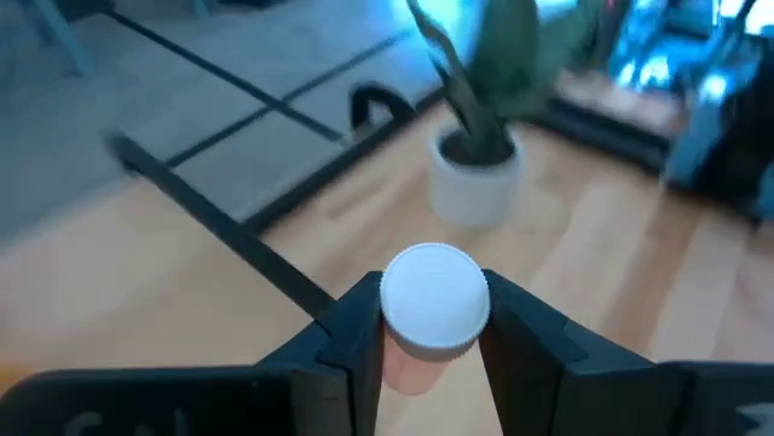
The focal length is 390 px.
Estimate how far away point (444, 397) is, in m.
0.308
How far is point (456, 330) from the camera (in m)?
0.085
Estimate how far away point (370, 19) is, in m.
2.758
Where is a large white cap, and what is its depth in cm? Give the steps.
Pixel: (433, 290)
Endpoints: (434, 244), (434, 359)
Apparent span = 359 - 244 = 115 px
True span: about 2.7 cm
Depth = focal length * true span / apparent span = 390 * 2.7 / 115 = 9.2 cm
